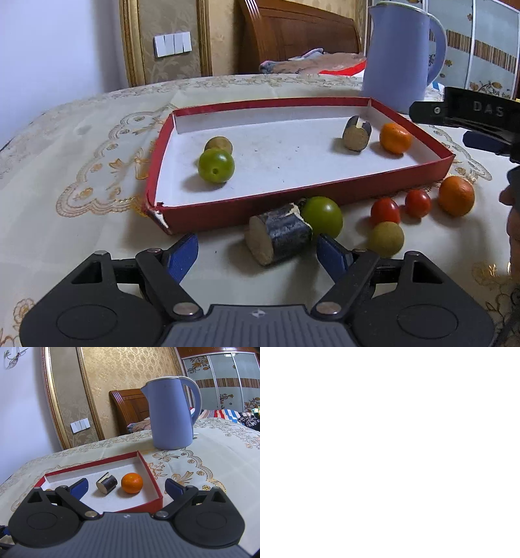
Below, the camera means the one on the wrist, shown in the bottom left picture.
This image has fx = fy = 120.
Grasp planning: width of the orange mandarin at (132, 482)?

About 4.3cm.

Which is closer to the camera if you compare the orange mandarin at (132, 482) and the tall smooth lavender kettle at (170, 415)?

The orange mandarin.

